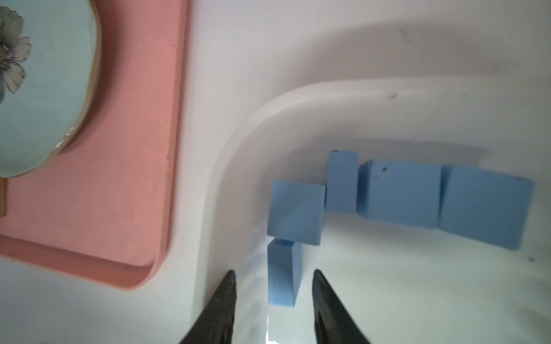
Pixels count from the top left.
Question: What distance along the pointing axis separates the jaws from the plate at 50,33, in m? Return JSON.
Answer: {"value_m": 0.171}

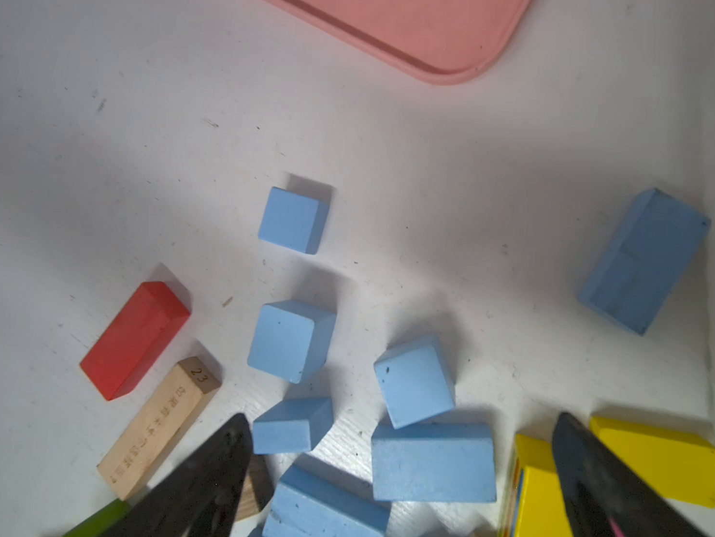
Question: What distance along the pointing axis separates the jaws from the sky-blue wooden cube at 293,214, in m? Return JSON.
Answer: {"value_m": 0.104}

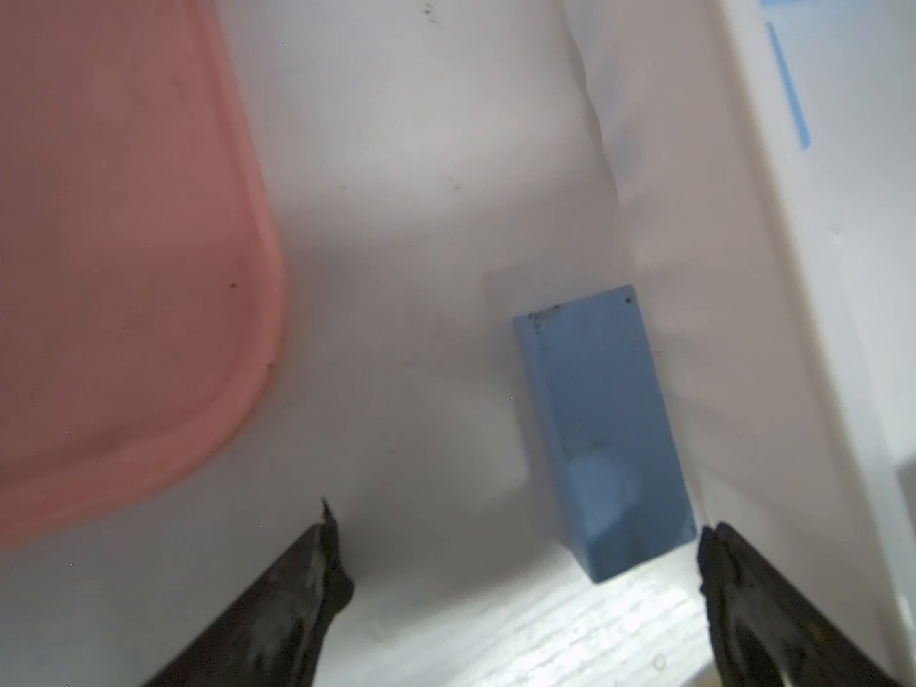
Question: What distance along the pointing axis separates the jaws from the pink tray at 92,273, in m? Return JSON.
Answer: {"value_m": 0.021}

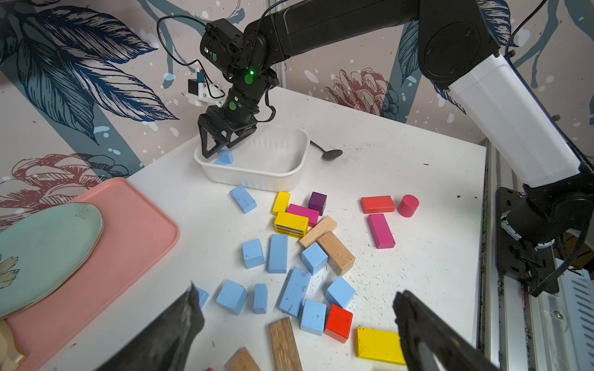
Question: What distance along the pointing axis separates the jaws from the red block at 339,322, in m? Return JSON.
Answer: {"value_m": 0.100}

